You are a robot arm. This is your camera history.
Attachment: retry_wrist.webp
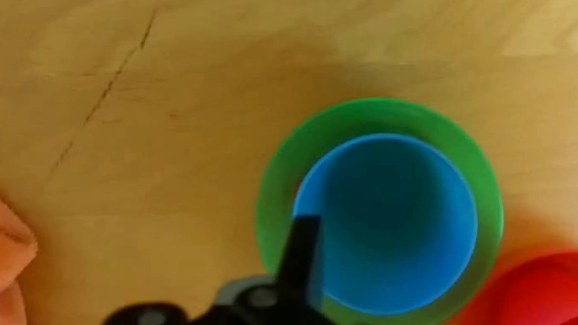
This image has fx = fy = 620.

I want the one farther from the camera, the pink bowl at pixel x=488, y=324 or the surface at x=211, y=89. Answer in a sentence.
The surface at x=211, y=89 is further.
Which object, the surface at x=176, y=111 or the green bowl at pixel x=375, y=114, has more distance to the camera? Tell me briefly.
The surface at x=176, y=111.
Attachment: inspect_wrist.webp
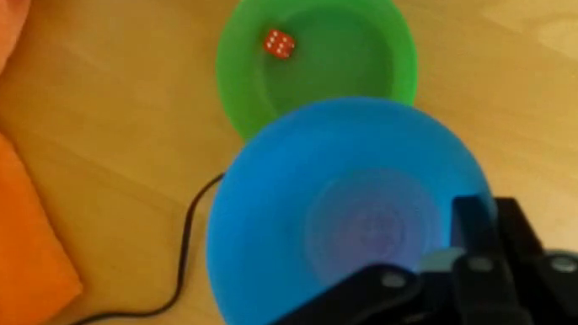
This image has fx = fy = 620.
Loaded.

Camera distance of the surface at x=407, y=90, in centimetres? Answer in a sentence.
It's 35.7 centimeters away.
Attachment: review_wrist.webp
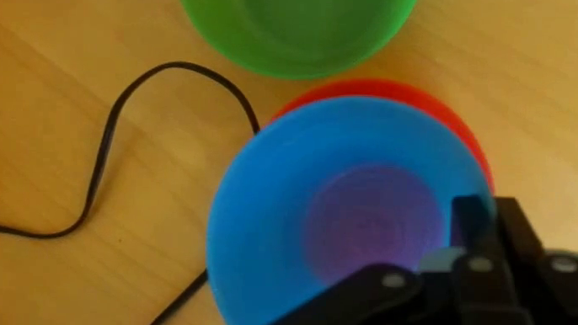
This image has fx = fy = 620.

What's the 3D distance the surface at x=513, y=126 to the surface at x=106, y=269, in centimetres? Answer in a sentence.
The distance is about 24.3 centimeters.
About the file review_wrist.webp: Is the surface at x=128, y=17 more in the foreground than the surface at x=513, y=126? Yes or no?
no
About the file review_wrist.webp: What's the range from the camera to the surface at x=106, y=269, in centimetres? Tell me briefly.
37.2 centimeters from the camera.
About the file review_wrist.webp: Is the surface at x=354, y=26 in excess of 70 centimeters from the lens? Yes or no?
no
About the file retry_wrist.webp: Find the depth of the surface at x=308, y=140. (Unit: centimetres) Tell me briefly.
29.0 centimeters or so.
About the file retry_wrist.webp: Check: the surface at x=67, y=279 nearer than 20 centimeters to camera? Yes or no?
no
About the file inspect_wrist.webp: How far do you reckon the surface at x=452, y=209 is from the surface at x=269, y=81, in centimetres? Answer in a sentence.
That's roughly 27.1 centimeters.
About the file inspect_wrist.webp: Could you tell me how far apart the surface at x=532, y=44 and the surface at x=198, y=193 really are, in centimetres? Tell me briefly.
About 24.4 centimeters.
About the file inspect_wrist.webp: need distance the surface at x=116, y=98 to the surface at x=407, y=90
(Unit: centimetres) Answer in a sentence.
The distance is about 20.5 centimeters.
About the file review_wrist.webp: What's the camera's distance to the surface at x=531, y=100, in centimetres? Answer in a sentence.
It's about 30.8 centimeters away.
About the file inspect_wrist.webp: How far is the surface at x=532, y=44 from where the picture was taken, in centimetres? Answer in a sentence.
The depth is 37.9 centimeters.
